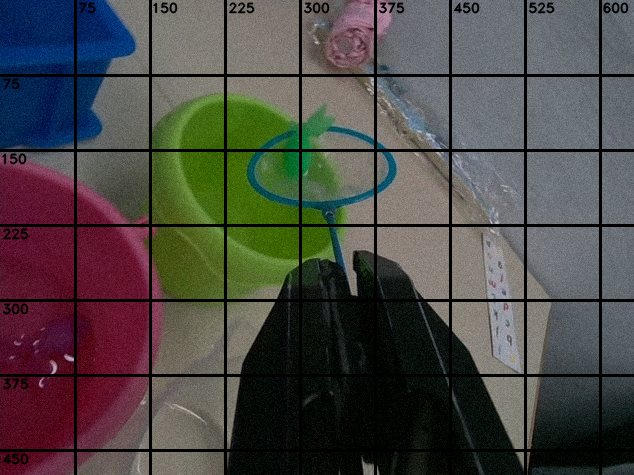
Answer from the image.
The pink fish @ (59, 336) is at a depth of 193mm.
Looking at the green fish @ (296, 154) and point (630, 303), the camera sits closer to the green fish @ (296, 154).
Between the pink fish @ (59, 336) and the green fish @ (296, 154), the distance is 152mm.
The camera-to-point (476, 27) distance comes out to 569mm.
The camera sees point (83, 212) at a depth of 158mm.
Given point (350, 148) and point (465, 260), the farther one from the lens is point (465, 260).
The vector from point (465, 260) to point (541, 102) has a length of 273mm.
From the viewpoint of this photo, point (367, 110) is 536mm away.
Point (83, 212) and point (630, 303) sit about 782mm from each other.
